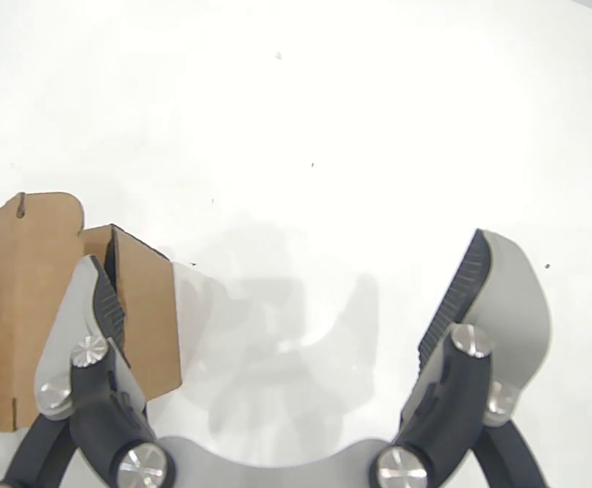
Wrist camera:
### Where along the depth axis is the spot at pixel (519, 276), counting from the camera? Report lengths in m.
About 0.081 m.

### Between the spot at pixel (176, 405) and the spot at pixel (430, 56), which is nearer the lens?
The spot at pixel (176, 405).

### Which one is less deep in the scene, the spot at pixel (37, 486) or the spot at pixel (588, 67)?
The spot at pixel (37, 486).

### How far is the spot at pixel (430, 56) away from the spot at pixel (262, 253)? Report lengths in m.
About 0.209 m.

